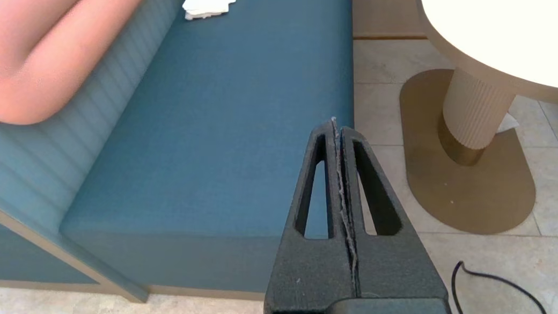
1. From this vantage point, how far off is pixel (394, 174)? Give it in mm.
1196 mm
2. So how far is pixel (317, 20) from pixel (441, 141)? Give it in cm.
64.6 cm
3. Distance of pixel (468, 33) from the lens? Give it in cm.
39.1 cm
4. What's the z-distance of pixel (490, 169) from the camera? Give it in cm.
116.4 cm
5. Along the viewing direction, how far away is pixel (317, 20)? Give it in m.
0.942 m
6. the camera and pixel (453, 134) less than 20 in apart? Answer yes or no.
no
